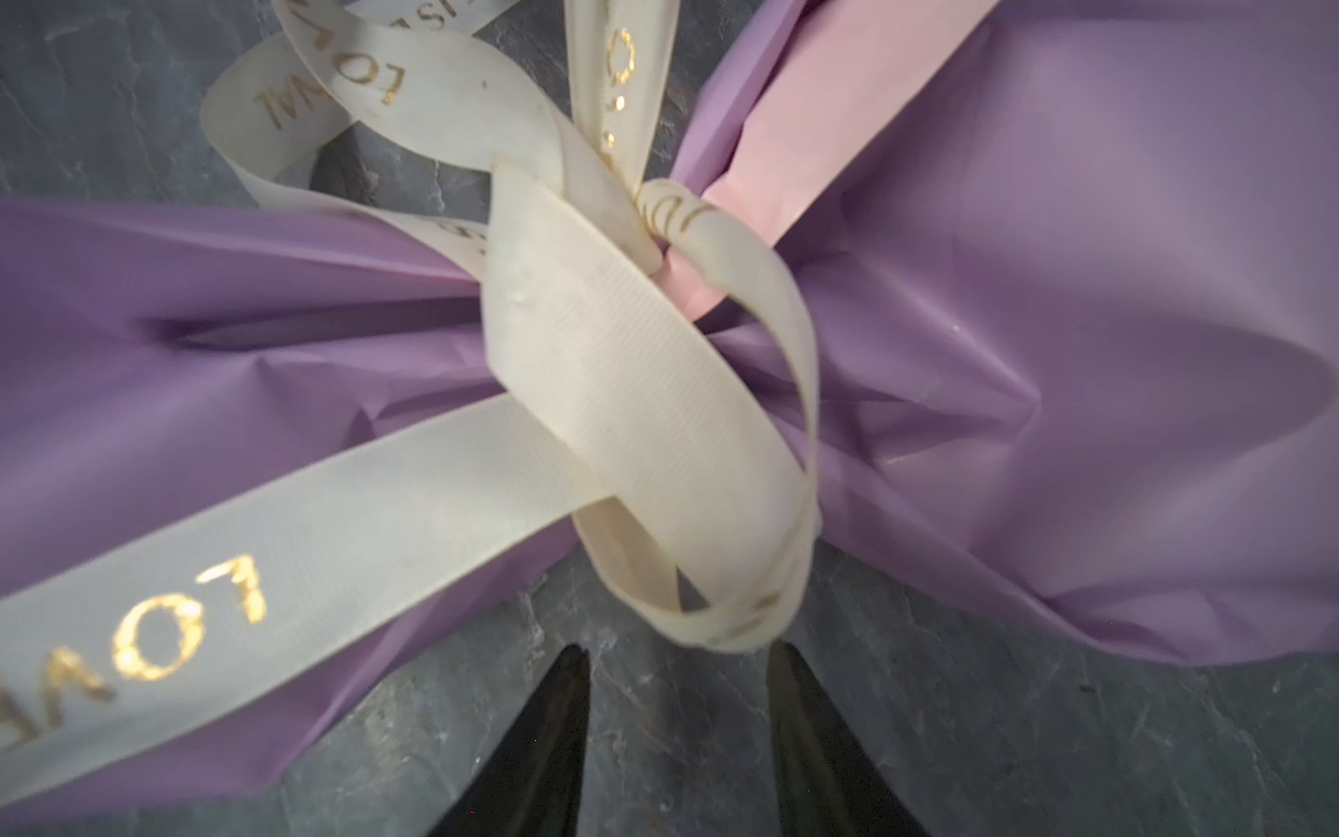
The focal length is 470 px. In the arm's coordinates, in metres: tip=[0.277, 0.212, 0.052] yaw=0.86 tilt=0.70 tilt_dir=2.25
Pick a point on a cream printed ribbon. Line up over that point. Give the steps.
Cream printed ribbon: at (141, 684)
Where the gripper would land: (649, 626)
Offset right in the picture ≈ -0.070 m
Offset up in the picture ≈ 0.010 m, after correcting for the viewing angle (in raw pixels, the point is below the landing spot)
Picture right, in the arm's axes = (cos(yaw), sin(yaw)) = (cos(0.86), sin(0.86)) = (0.652, 0.758)
Picture up, in the arm's axes = (-sin(yaw), cos(yaw)) = (-0.758, 0.652)
Move = offset right · picture right + offset up · picture up = -0.070 · (0.652, 0.758) + 0.010 · (-0.758, 0.652) = (-0.053, -0.047) m
Target = tip + move = (0.277, 0.212) + (-0.053, -0.047) = (0.224, 0.165) m
Length of the move = √((-0.053)² + (-0.047)²) = 0.071 m
Lined up before the move (within 0.02 m)? 0.071 ≥ 0.02, so no
